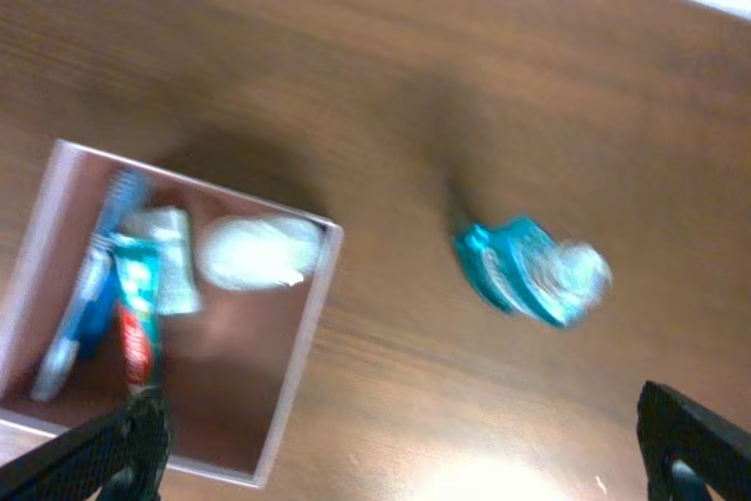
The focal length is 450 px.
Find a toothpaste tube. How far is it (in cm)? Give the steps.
Pixel: (136, 252)
Endpoints: (119, 313), (155, 313)
Span in the image = 155 − 119 = 36 px
Actual span ≈ 2.7 cm
Depth = focal length × actual span / span in the image = 450 × 2.7 / 36 = 33.8 cm
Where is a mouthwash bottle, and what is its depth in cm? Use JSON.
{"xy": [541, 277], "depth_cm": 25.9}
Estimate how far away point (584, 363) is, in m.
0.425
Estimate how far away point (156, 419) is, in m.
0.089
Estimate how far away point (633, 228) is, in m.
0.433
